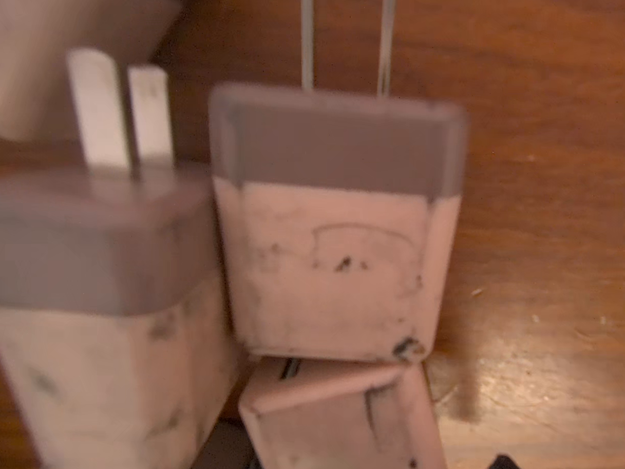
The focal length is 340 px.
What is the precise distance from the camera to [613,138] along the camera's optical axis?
64 mm

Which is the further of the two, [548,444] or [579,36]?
[548,444]

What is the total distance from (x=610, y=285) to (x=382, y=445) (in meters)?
0.07

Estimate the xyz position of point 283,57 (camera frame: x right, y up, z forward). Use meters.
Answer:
(-0.005, 0.032, 0.071)

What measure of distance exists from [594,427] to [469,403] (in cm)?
3.9

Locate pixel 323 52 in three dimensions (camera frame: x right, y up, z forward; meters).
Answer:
(0.003, 0.033, 0.070)

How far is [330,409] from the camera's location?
0.212 ft

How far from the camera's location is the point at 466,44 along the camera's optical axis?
0.07m

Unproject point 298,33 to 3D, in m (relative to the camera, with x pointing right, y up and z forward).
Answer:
(-0.002, 0.036, 0.070)

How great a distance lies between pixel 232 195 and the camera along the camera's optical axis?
56mm

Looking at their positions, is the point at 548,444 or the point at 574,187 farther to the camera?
the point at 548,444

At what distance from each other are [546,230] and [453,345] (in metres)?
0.04

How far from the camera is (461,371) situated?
0.279 feet

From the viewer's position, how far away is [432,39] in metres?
0.07

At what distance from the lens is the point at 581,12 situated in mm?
60

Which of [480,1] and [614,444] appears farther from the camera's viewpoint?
[614,444]

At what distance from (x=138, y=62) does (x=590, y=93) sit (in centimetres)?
8.7

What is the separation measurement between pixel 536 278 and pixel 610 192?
2.4 cm

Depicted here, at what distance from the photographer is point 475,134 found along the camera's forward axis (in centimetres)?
6.8

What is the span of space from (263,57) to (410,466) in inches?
3.24

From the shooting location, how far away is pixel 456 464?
95 millimetres
